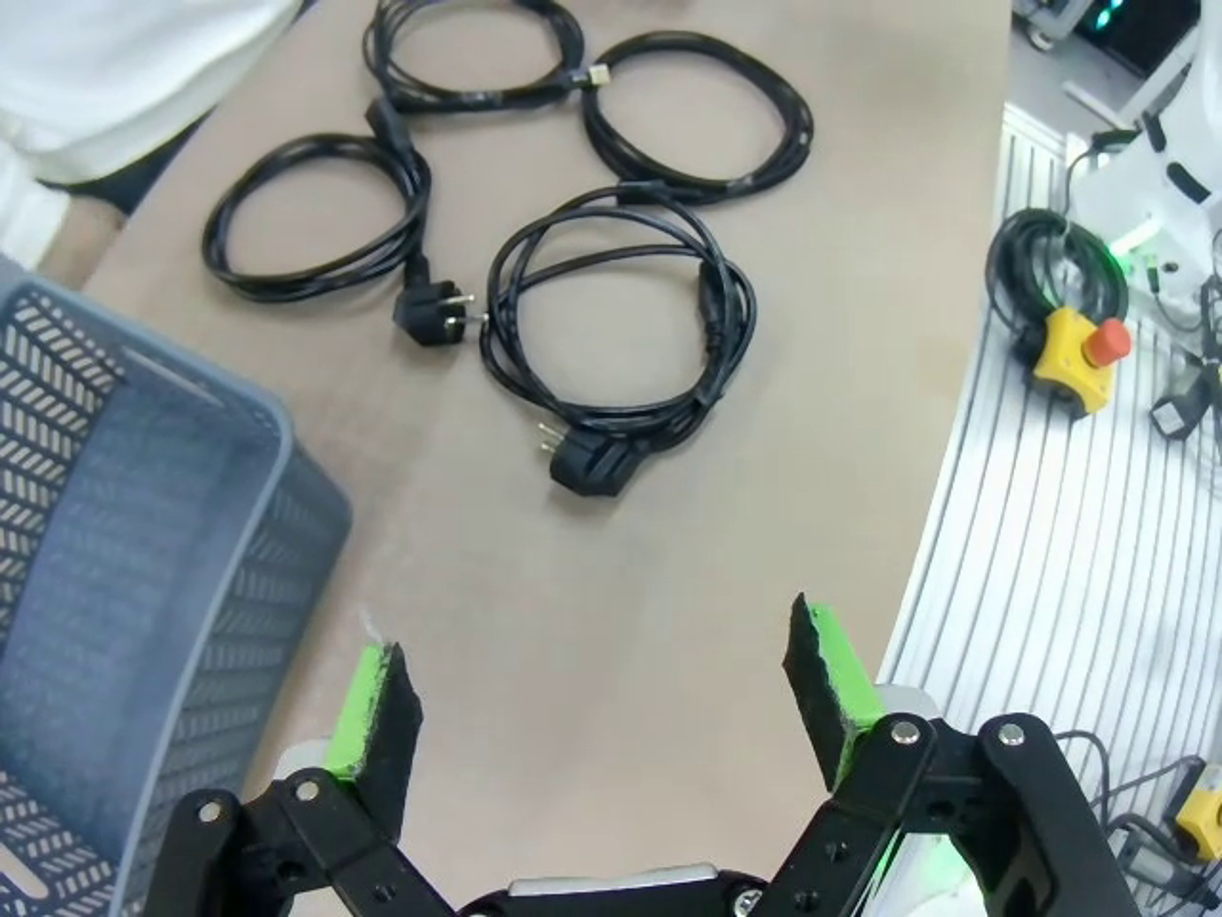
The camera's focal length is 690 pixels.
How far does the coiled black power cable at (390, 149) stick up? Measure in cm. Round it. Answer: approximately 3cm
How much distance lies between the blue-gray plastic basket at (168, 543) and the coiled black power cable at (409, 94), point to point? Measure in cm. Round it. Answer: approximately 34cm
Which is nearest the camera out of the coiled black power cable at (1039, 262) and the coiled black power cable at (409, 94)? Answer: the coiled black power cable at (409, 94)
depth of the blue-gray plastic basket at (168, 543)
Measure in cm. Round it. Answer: approximately 35cm
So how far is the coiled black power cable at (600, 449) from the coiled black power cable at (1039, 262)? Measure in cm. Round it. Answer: approximately 55cm
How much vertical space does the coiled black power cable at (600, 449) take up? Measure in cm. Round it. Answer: approximately 3cm
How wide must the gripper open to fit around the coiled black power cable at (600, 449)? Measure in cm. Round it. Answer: approximately 15cm
